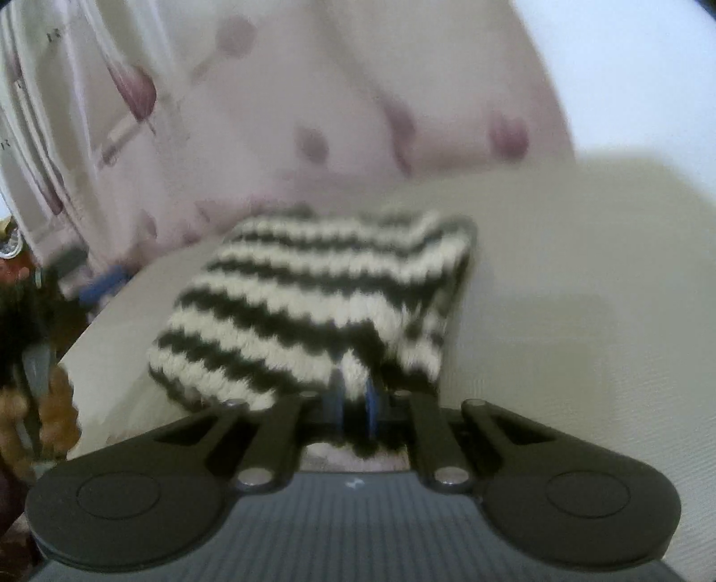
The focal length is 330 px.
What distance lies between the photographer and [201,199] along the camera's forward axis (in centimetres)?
59.7

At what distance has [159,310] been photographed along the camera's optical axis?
0.456m

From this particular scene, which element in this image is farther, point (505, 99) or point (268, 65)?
point (268, 65)

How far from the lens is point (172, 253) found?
738 millimetres

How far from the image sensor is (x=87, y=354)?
1.519 feet

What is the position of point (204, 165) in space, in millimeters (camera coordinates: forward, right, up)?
(538, -275, 235)

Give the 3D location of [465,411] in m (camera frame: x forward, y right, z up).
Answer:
(0.081, 0.029, -0.031)

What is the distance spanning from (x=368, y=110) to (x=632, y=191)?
365 millimetres

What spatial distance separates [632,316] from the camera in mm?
153

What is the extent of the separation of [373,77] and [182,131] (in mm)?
345

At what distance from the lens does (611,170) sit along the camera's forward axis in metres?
0.306

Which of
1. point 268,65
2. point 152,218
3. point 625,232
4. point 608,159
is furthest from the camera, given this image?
point 152,218

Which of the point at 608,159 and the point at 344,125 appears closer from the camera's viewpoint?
the point at 608,159

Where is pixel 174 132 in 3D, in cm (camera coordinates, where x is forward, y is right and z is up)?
(47.9, -31.8, 28.6)

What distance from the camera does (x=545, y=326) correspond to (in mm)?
180

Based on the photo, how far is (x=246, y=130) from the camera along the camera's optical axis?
0.494 meters

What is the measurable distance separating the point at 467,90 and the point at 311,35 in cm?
23.4

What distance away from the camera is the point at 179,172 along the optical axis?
1.799ft

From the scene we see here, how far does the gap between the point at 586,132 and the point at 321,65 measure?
39.6cm

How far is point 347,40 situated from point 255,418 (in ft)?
1.478

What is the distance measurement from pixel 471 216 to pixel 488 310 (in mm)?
154

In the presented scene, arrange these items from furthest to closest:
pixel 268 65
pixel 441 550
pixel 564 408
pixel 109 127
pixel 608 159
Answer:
1. pixel 109 127
2. pixel 268 65
3. pixel 608 159
4. pixel 564 408
5. pixel 441 550

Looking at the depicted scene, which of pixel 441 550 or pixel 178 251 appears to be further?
pixel 178 251
